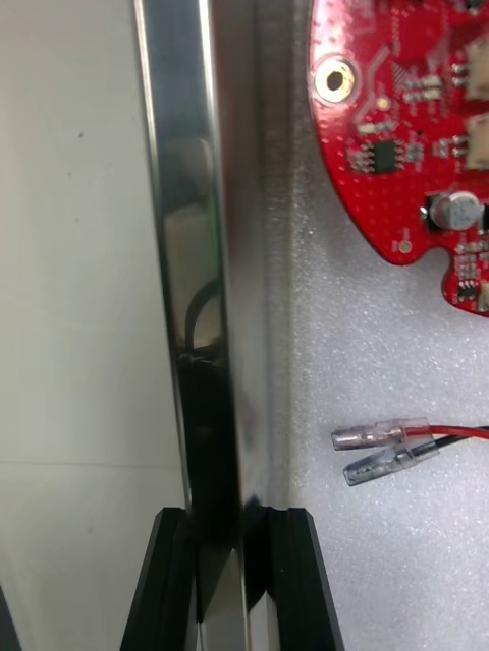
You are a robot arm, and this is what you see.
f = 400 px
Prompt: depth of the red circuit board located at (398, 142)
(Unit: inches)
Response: 2.6

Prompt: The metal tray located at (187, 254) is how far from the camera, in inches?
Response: 2.5

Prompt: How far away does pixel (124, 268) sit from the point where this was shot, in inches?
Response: 3.8

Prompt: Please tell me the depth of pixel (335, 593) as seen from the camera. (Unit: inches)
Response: 4.4

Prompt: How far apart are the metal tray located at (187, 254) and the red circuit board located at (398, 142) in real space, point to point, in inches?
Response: 1.6

